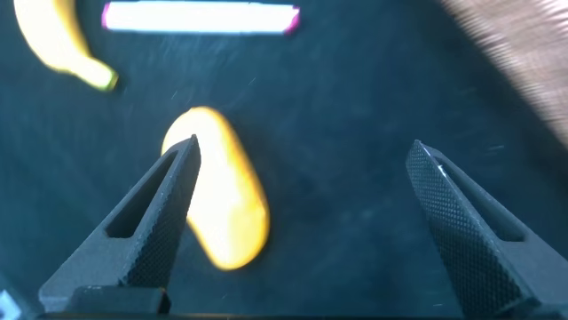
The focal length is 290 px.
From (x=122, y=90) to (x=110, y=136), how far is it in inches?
1.63

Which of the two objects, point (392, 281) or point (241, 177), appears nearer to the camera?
point (241, 177)

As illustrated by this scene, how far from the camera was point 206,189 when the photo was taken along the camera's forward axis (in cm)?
20.0

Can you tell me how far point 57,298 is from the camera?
0.063 m

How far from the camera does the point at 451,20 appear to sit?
0.201 metres

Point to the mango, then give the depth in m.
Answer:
(222, 196), 0.200 m

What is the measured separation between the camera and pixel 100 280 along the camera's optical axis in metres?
0.067

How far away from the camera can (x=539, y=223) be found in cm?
20.9

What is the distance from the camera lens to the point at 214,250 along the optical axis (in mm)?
209

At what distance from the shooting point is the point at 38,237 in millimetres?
273

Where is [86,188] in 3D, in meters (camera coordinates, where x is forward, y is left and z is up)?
(0.259, 0.177, -0.022)

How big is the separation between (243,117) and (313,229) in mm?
107

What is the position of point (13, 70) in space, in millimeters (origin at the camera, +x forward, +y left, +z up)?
(254, 239, 82)

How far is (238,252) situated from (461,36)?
22.2 cm

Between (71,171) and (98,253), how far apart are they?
0.236 m

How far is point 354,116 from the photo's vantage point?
0.219 metres

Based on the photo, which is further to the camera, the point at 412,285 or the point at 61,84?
the point at 61,84

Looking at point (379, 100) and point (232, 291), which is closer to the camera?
point (379, 100)
